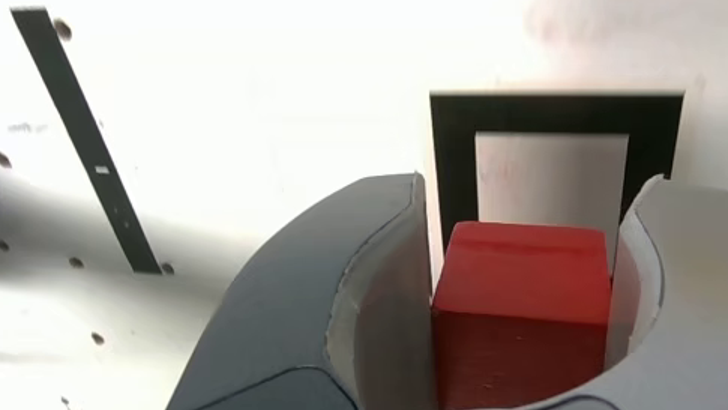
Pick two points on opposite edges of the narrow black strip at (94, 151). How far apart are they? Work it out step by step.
Real size ≈ 14.8 cm
Endpoints: (27, 9), (151, 273)
Size in the image = sqrt((151 - 27)^2 + (273 - 9)^2) = 292 px
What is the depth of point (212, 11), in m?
0.241
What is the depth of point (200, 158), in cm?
28.5
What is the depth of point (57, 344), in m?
0.408
